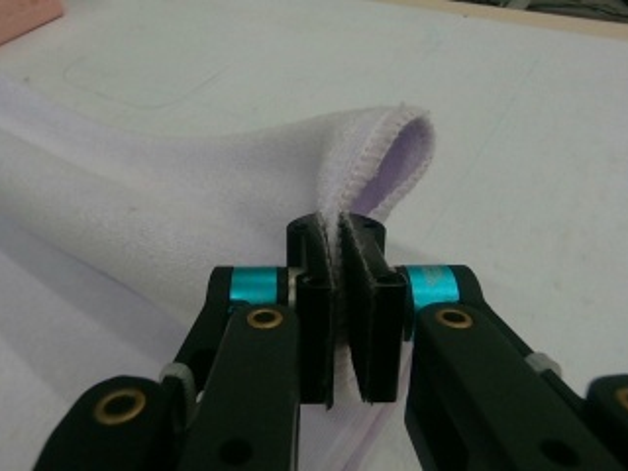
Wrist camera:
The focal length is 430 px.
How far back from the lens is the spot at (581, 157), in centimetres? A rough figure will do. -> 24 cm
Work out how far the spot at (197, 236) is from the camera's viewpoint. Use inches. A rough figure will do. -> 6 in
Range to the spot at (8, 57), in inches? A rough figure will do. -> 15 in
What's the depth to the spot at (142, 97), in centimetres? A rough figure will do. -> 32 cm
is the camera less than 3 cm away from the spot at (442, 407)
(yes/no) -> no
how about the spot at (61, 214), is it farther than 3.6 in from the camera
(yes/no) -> yes
